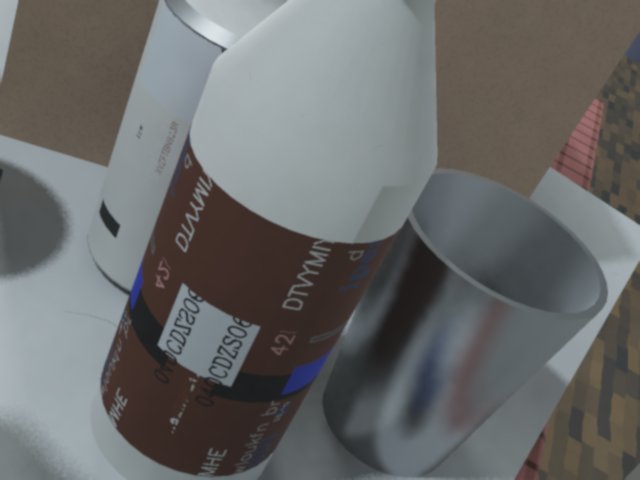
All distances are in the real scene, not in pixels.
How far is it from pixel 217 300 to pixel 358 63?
0.07 m

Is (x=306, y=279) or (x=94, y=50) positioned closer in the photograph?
(x=306, y=279)

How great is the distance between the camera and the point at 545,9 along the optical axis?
37.3 cm

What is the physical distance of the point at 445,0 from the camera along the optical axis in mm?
368

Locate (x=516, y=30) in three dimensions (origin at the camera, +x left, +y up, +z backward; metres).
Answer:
(-0.088, 0.094, -0.378)

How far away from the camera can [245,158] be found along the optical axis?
210 millimetres

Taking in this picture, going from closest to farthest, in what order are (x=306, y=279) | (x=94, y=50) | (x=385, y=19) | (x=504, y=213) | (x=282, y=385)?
(x=385, y=19), (x=306, y=279), (x=282, y=385), (x=504, y=213), (x=94, y=50)

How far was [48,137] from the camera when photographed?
1.304ft

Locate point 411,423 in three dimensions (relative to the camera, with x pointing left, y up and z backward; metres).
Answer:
(-0.033, -0.066, -0.303)

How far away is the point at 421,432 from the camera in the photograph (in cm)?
30.6

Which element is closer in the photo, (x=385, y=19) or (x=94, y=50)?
(x=385, y=19)

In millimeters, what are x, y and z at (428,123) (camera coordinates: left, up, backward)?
(-28, 30, -219)

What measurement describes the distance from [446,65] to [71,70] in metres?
0.17

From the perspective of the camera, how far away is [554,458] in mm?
1722

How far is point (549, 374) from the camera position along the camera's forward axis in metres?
0.42

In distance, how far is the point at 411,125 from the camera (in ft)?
0.70

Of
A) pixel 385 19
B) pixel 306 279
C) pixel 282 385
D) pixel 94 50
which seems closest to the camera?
pixel 385 19

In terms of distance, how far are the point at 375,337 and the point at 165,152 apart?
0.10 metres

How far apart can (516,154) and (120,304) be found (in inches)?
8.10

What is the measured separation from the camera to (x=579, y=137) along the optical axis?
714 mm

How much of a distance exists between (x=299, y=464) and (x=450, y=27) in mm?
200

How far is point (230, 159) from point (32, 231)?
0.17 metres
